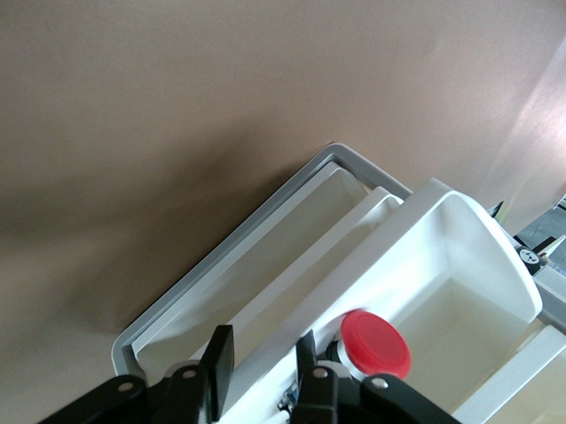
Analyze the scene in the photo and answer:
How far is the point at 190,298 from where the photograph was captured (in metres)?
0.31

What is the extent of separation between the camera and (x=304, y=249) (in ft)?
1.03

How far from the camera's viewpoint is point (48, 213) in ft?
0.71

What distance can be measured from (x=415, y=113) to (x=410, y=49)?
8.3 cm

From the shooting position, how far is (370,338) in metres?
0.17

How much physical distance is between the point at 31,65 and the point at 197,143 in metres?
0.10

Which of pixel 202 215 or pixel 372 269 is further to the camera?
pixel 202 215

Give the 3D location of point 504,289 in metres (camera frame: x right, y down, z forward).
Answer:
(0.127, 0.045, 0.194)

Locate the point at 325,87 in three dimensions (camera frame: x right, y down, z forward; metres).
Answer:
(0.034, -0.101, 0.280)

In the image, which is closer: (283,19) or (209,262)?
(283,19)

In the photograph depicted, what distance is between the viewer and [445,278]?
0.22m

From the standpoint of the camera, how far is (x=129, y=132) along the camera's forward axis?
0.700 ft

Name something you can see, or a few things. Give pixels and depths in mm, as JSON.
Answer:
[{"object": "red cap", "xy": [376, 343], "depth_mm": 164}]

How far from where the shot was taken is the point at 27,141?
0.609 ft

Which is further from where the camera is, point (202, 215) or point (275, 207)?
point (275, 207)

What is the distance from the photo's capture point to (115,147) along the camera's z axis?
0.704 ft

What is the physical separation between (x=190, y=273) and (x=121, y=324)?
80mm

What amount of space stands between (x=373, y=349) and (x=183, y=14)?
0.664 ft
